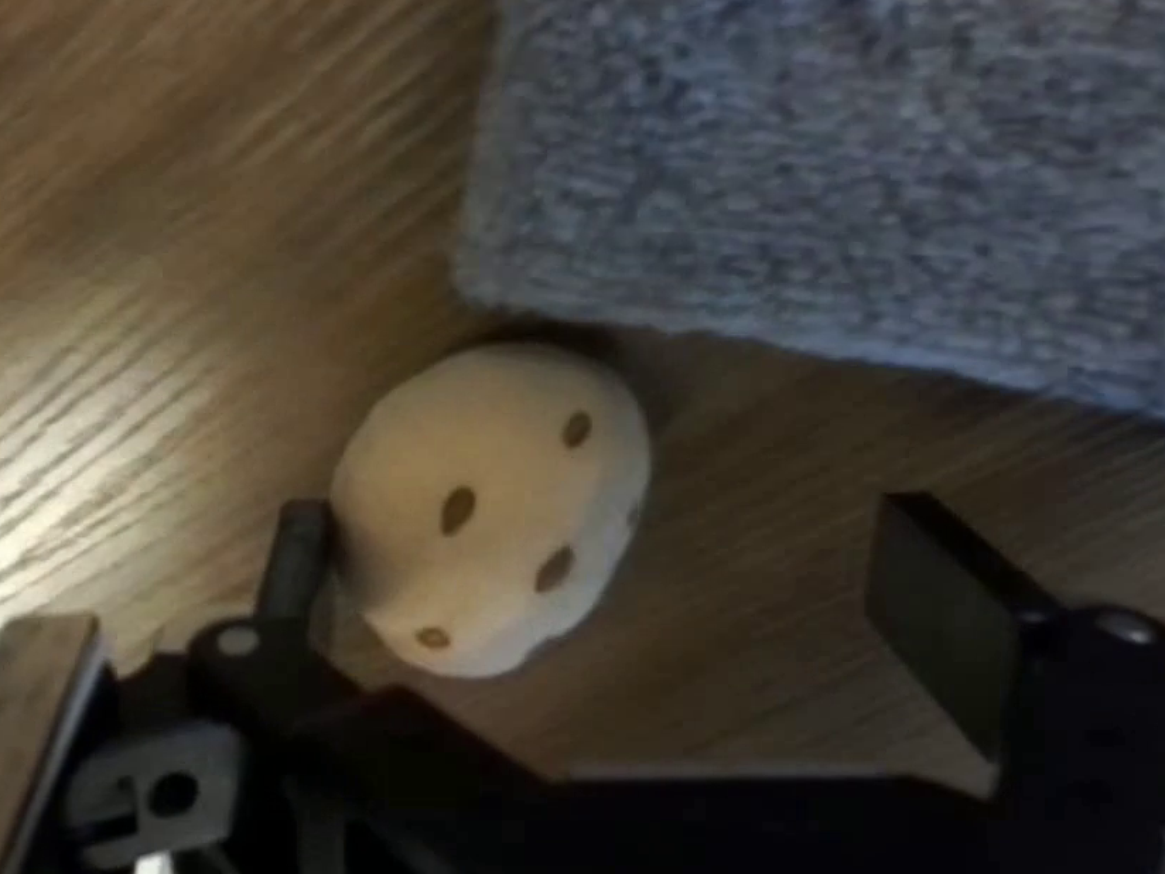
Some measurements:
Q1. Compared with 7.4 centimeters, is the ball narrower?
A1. Yes

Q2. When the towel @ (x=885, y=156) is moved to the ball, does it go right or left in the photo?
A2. Left

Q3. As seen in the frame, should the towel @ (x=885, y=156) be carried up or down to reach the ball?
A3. Down

